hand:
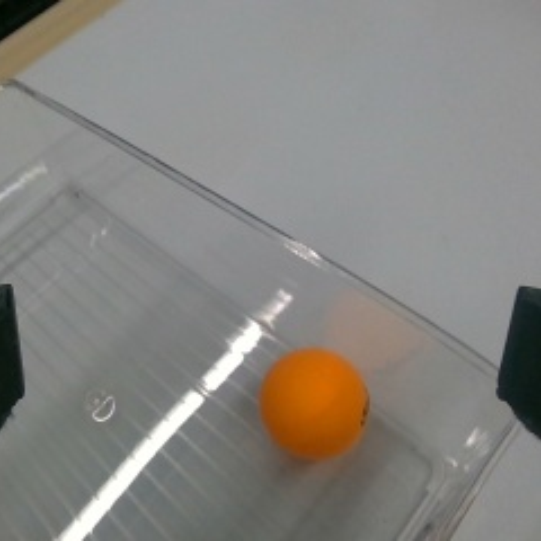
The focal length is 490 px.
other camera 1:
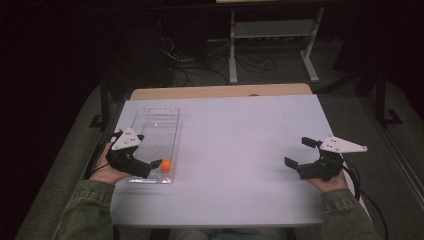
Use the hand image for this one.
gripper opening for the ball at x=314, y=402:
3.8 centimeters
